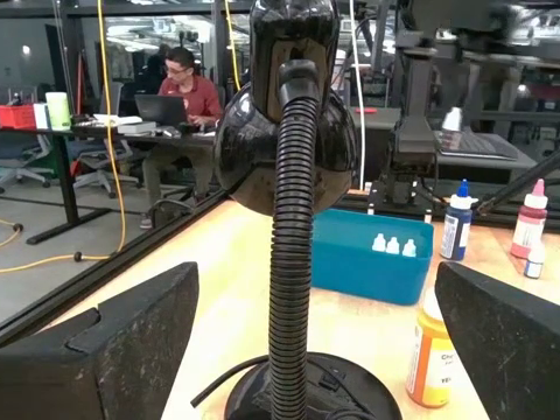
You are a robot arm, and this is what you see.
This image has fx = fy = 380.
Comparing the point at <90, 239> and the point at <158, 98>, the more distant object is the point at <90, 239>.
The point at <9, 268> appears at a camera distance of 2.23 m.
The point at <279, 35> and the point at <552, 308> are 0.19 m apart.
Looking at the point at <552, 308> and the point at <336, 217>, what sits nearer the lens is the point at <552, 308>.
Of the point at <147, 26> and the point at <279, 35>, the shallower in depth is the point at <279, 35>.
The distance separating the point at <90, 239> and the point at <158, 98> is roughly 1.16 m.
